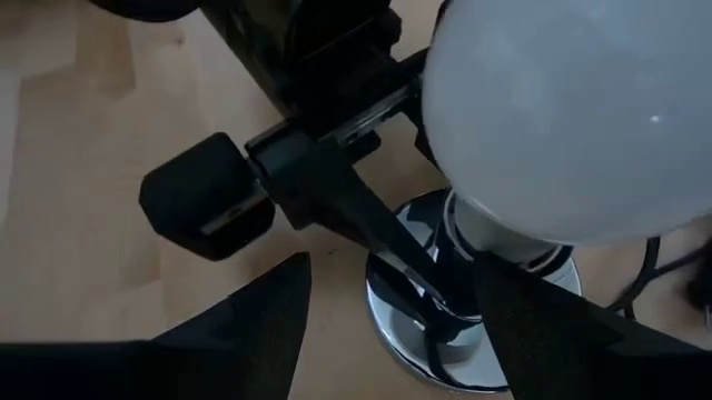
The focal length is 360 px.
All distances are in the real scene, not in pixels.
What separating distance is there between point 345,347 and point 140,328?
10.3cm

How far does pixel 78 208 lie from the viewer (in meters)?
0.216

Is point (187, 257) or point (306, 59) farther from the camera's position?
point (187, 257)

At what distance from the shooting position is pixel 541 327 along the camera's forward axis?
0.073m

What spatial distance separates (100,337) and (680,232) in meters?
0.299

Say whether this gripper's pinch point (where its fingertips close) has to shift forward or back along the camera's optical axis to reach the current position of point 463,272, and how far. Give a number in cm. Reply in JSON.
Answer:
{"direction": "forward", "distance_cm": 3.0}

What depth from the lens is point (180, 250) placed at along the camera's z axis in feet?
0.650

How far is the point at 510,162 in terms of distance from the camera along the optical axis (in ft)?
0.204

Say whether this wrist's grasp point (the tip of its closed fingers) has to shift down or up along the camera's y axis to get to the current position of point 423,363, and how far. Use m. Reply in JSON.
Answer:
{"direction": "down", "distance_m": 0.053}

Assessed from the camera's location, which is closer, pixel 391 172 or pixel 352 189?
pixel 352 189

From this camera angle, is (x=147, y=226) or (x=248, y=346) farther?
(x=147, y=226)

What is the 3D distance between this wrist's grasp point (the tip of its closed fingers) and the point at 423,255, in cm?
2.8

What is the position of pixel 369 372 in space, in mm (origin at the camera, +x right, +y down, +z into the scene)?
(5, 77, 162)

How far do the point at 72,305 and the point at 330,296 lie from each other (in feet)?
0.441

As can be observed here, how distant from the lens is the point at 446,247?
13.9 cm

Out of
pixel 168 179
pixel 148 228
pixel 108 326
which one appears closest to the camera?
pixel 168 179

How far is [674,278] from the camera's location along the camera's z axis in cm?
17.6

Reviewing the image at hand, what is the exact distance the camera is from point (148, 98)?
258 mm

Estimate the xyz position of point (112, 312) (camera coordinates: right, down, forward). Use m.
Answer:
(-0.125, 0.057, 0.183)

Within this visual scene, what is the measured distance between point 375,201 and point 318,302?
7.8 centimetres

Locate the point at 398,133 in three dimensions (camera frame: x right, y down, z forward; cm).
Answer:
(2.5, -4.3, 22.9)

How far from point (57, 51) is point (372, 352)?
1.103 feet

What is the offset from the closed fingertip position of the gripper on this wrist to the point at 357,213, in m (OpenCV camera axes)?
(-0.011, -0.014, 0.016)

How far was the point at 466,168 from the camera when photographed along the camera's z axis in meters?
0.068

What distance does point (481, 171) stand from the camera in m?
0.067

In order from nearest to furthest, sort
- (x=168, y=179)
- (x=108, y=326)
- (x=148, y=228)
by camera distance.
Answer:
1. (x=168, y=179)
2. (x=108, y=326)
3. (x=148, y=228)

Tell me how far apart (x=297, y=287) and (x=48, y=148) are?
0.252 meters
